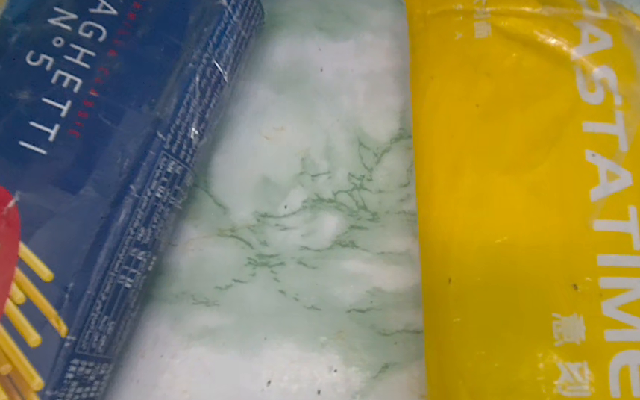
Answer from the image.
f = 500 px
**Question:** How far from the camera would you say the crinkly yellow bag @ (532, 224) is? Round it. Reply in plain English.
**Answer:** About 14 cm.

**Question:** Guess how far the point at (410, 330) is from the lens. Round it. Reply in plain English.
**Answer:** It's 17 cm away.

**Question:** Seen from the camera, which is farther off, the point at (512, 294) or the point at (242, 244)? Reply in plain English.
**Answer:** The point at (242, 244), by depth.

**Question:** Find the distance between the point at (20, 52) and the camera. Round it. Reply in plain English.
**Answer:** Estimated at 18 cm.

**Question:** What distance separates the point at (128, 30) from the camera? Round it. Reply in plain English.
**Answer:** Approximately 18 cm.

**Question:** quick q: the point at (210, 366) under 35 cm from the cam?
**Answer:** yes

